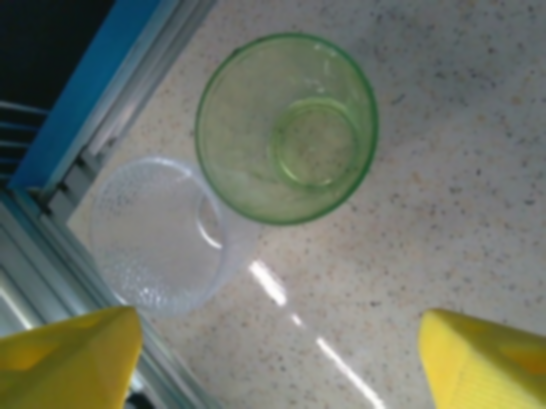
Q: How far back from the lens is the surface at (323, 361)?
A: That's 8.3 inches.
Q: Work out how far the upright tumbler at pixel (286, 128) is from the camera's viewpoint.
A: 8.1 inches.
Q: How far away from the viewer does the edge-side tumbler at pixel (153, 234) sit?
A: About 7.6 inches from the camera.
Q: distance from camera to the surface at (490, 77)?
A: It's roughly 6.7 inches from the lens.
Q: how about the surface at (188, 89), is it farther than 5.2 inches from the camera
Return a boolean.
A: true
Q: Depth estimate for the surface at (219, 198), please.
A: About 5.5 inches from the camera.
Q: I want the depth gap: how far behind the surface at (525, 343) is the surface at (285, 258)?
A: Depth difference is 5.7 inches.
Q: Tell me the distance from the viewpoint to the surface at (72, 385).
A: 2.6 inches or so.
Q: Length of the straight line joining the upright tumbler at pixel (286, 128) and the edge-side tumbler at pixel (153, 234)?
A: Looks like 4.0 inches.
